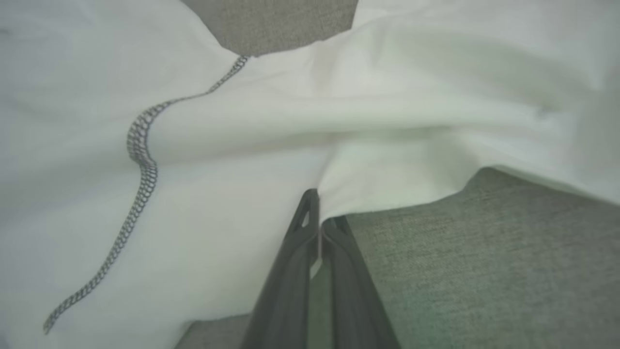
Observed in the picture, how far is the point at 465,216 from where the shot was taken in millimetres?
98

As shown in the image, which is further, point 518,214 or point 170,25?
point 170,25

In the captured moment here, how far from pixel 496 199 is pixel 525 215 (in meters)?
0.012

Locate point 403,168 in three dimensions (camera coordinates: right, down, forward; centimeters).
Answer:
(4.1, -0.2, 10.4)

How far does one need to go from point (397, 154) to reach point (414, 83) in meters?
0.036

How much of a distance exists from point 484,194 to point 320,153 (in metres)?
0.070

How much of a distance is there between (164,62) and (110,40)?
0.179 feet

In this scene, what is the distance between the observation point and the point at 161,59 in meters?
0.151

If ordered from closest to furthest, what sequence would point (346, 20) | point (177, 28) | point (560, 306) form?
point (560, 306) → point (346, 20) → point (177, 28)

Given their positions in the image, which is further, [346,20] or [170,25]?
[170,25]

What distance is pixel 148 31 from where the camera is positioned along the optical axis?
16.0 centimetres

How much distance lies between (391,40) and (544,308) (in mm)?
126

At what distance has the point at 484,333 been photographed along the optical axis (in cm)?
8.8

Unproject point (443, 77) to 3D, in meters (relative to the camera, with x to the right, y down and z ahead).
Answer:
(0.061, -0.044, 0.109)

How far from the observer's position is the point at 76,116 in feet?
0.479

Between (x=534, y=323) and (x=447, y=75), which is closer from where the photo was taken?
(x=534, y=323)

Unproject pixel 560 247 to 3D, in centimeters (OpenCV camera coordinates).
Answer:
(9.7, 2.9, 8.8)

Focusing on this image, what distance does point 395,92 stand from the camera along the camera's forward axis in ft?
0.354

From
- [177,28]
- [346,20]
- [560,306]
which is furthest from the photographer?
[177,28]

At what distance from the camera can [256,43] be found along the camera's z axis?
13.5 centimetres

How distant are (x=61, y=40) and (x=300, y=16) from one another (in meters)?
0.175

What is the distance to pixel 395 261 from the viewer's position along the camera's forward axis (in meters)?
0.101

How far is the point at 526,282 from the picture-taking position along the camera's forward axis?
8.8 cm
